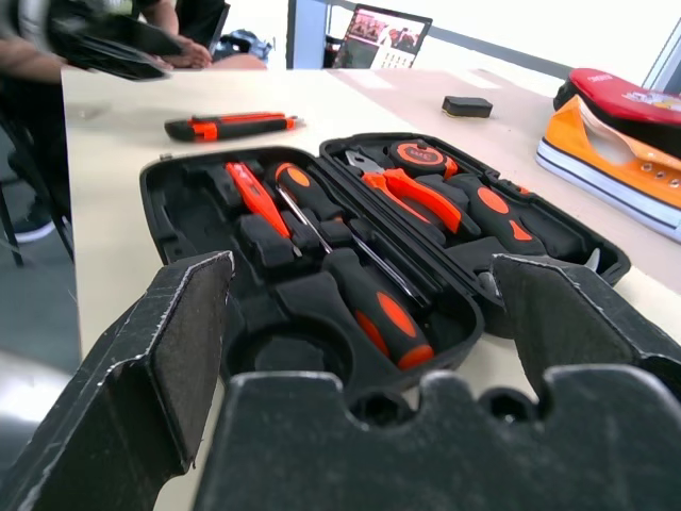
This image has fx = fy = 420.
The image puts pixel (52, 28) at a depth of 34.2 centimetres.
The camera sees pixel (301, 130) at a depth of 49.5 centimetres.
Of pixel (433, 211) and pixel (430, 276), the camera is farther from pixel (433, 211).
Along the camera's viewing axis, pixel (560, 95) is 56.2 centimetres out.
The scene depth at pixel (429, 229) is 28.9 centimetres.
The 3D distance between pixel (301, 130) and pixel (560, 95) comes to 35.8 centimetres.
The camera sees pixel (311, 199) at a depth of 31.7 centimetres.
